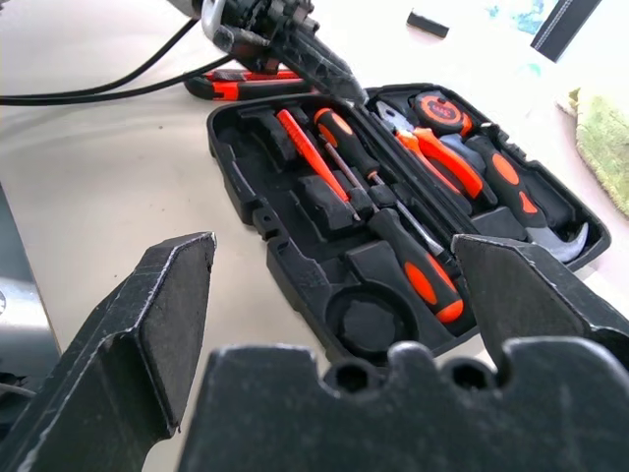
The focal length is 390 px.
Assess if the orange-and-black utility knife seen at (247, 88) is at a larger distance from the camera than the slim orange tester screwdriver seen at (307, 149). Write 1 for yes and 0 for no.
1
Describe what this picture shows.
An open black case of orange-and-black hand tools lies on a pale surface, with dark gripper jaws in the foreground and another robotic device with cables near the top.
hey which is further back, the point at (129, 223) or the point at (465, 154)
The point at (465, 154).
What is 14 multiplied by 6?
Eighty-four
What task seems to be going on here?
A robot seems to be handling or sorting tools from a toolkit.
